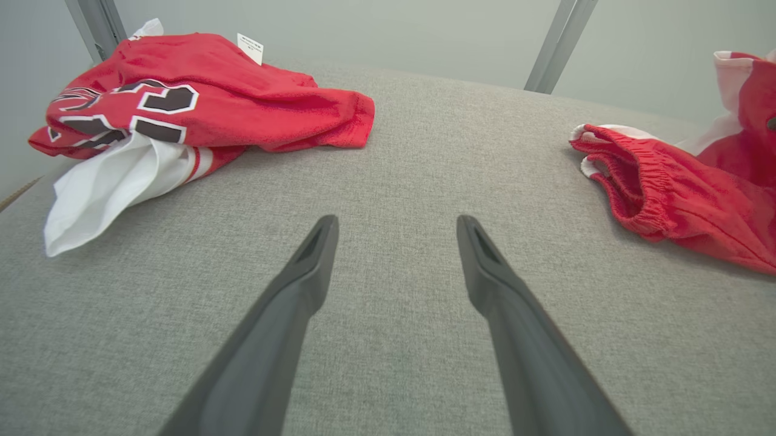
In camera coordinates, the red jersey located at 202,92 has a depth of 20.5 cm.
